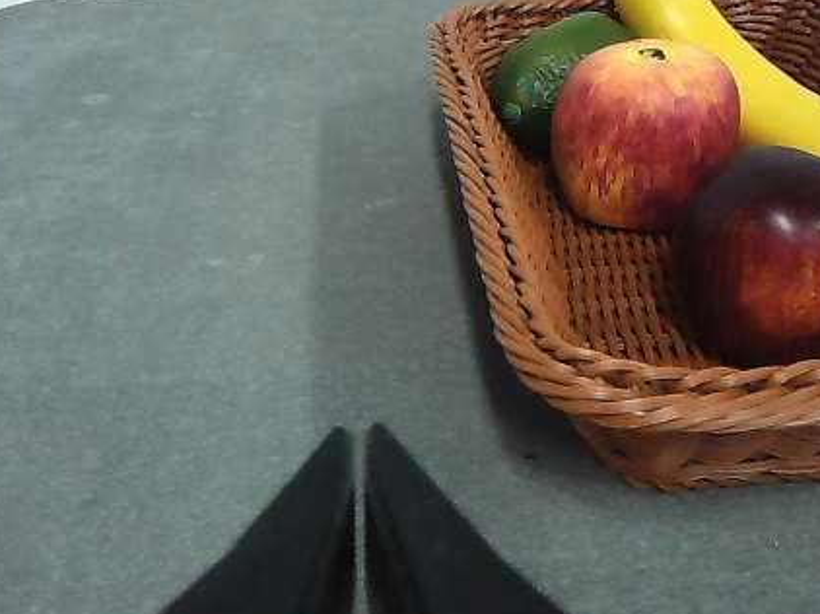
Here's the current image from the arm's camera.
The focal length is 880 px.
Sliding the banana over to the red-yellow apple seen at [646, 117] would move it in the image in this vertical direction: down.
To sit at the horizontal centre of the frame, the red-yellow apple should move left.
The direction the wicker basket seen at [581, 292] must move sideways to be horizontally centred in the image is left.
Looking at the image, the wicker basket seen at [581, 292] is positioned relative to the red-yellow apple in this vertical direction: down.
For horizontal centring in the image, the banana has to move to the left.
